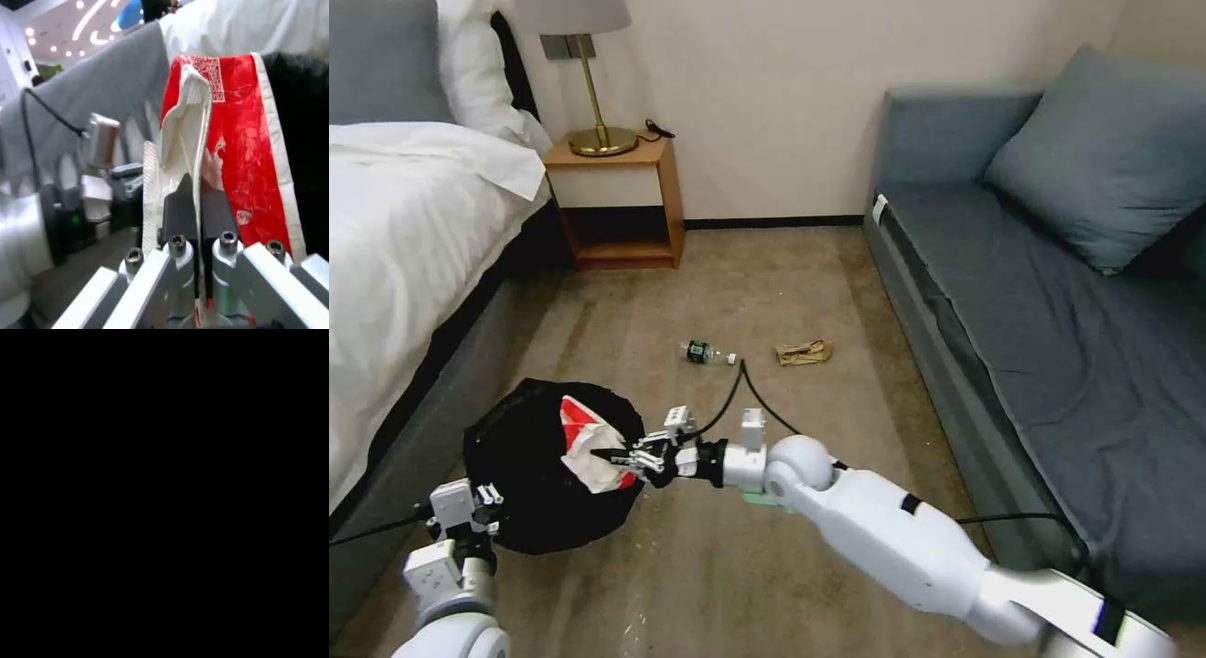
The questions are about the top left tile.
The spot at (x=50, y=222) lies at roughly 24.1cm from the camera.
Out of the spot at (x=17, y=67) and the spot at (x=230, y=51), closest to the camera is the spot at (x=230, y=51).
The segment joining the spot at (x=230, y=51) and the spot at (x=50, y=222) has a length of 46.8cm.
